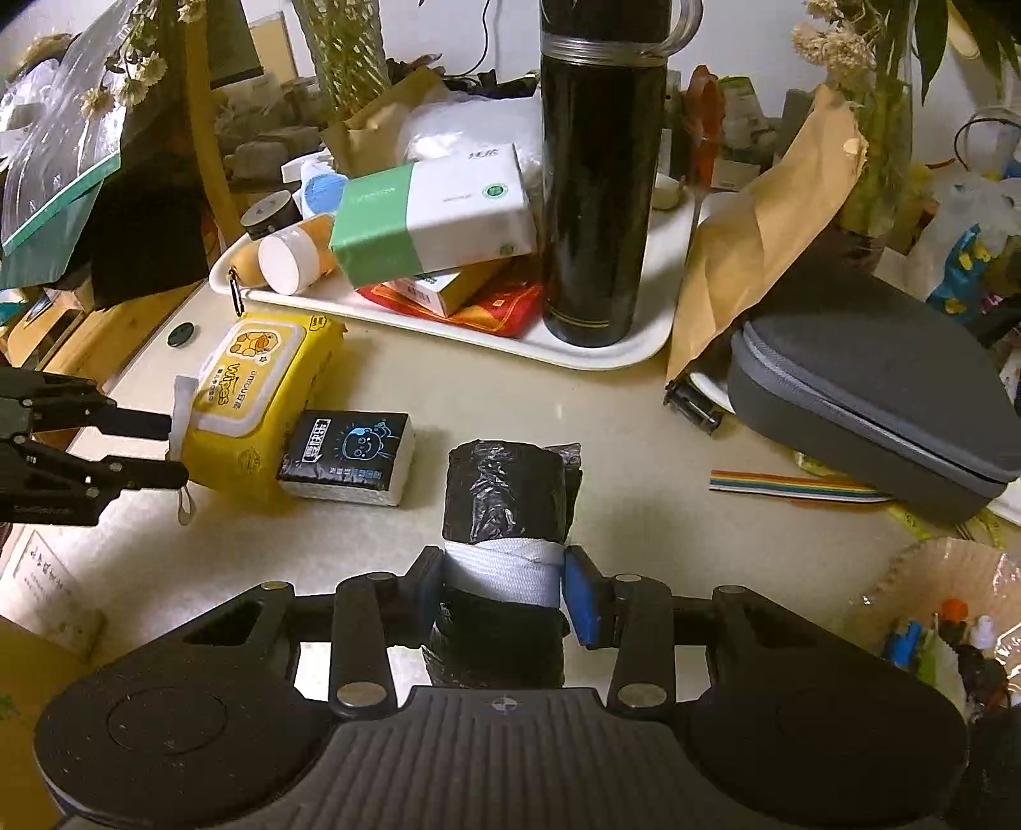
Q: Would turning the camera to the left make the brown paper bag near x=759, y=223 drift toward the edge of the frame?
A: yes
Q: If only the left half of the picture were kept, would the part of the brown paper bag near x=759, y=223 be cropped out?
A: yes
Q: If this photo were rotated a quarter turn anticlockwise, which part would the grey zip case near x=880, y=396 end up in, bottom or top?
A: top
